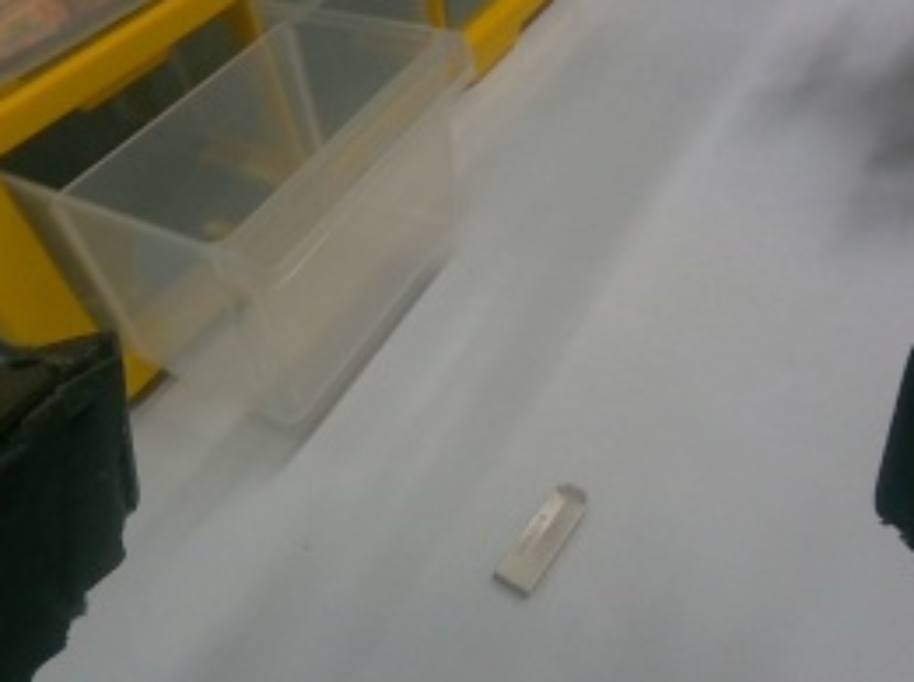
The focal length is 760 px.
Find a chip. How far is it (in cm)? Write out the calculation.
Pixel: (541, 536)
Edges: (508, 586), (580, 487)
Size in the image = sqrt((580 - 508)^2 + (586 - 487)^2) = 122 px
True size ≈ 3.9 cm
Depth = focal length * true size / size in the image = 760 * 3.9 / 122 = 24.3 cm
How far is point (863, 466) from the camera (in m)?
0.235
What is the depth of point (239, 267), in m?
0.190
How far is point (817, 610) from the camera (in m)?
0.208
